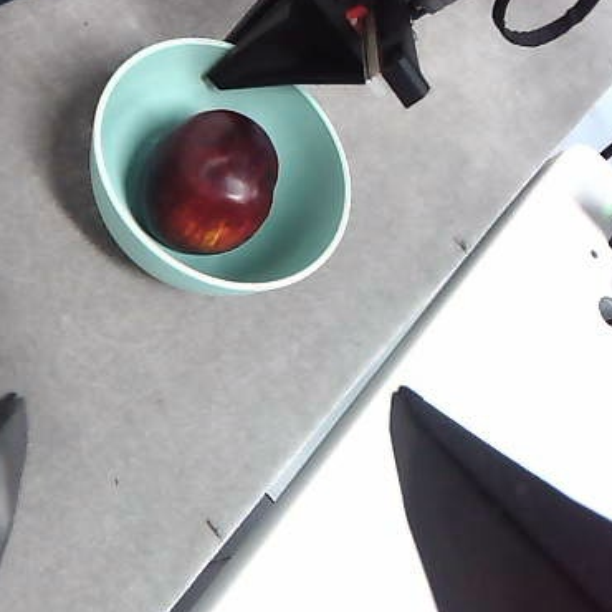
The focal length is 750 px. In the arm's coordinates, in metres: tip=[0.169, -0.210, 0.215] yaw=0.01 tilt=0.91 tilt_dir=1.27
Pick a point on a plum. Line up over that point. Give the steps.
Plum: pixel (215, 181)
Going straight down, the gripper lands at: (27, 541)
Gap right in the picture ≈ 0.054 m
Gap up in the picture ≈ 0.135 m
Picture right, in the arm's axes = (cos(yaw), sin(yaw)) = (cos(0.01), sin(0.01)) = (1.000, 0.010)
Picture up, in the arm's axes = (-sin(yaw), cos(yaw)) = (-0.010, 1.000)
Move = gap right × picture right + gap up × picture up = 0.054 × (1.000, 0.010) + 0.135 × (-0.010, 1.000) = (0.053, 0.136) m
New position = tip + move = (0.169, -0.210) + (0.053, 0.136) = (0.222, -0.074) m
Length of the move = √(0.053² + 0.136²) = 0.146 m
Lined up before moving (within 0.02 m)? 0.146 ≥ 0.02, so no
